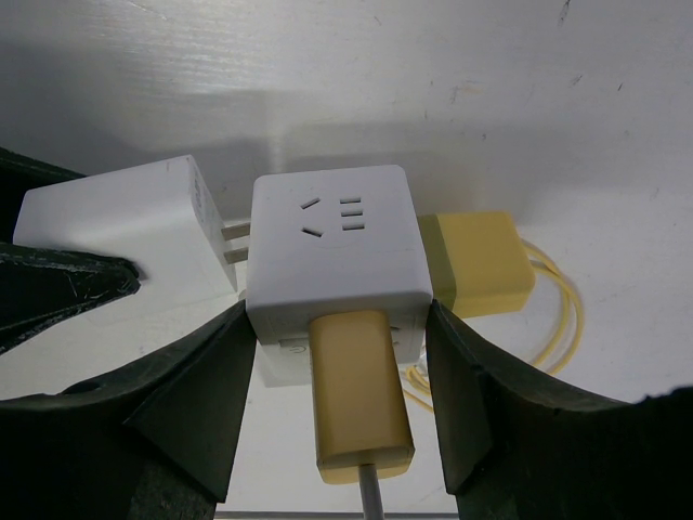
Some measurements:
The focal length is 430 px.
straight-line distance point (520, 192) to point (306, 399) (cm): 18.2
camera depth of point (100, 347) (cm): 24.7
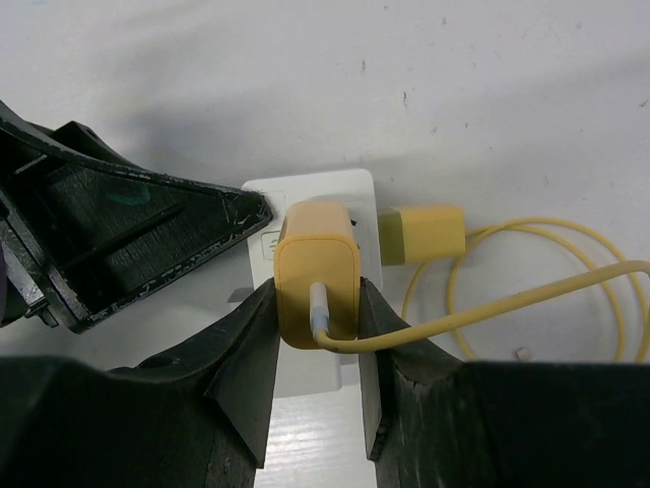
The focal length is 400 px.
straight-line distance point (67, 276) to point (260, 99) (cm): 17.5
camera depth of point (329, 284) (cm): 13.4
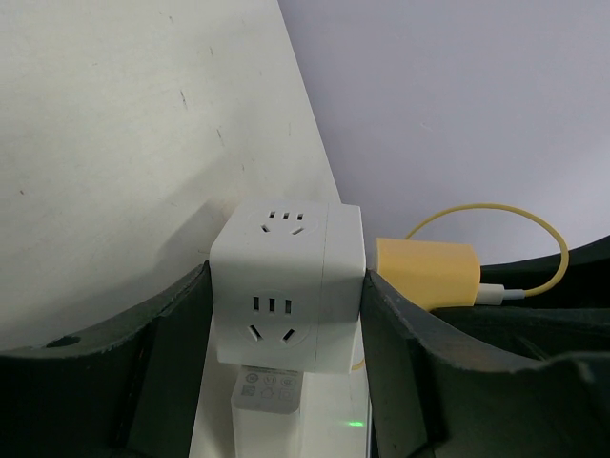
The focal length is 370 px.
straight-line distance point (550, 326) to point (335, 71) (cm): 46.1
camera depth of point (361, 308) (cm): 13.5
